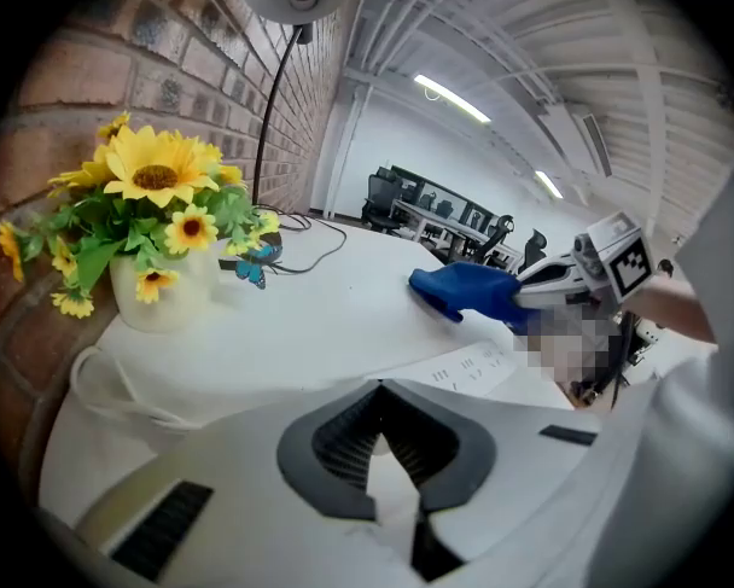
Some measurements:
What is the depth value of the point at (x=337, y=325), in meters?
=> around 0.207 m
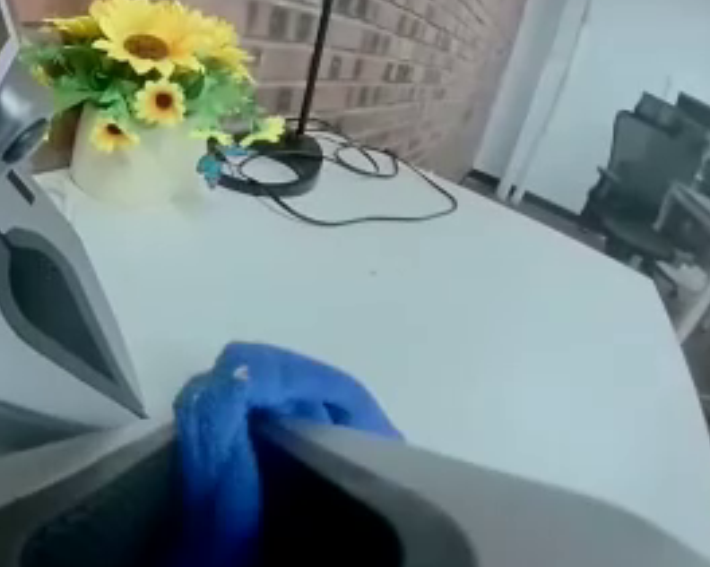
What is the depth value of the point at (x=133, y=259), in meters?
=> around 0.245 m
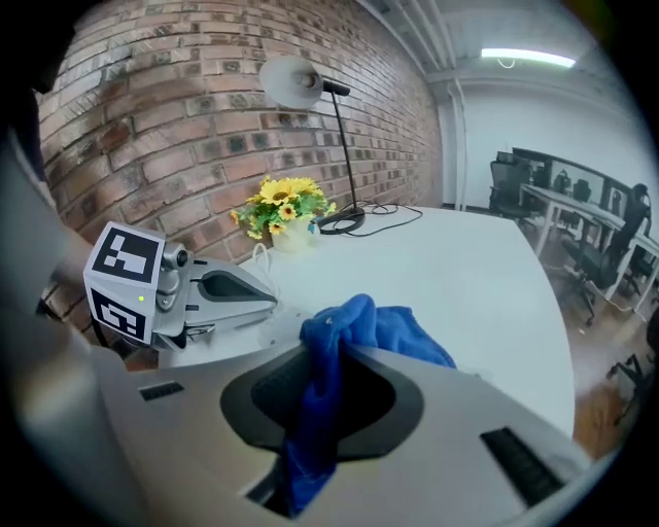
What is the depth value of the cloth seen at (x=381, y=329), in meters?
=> around 0.109 m
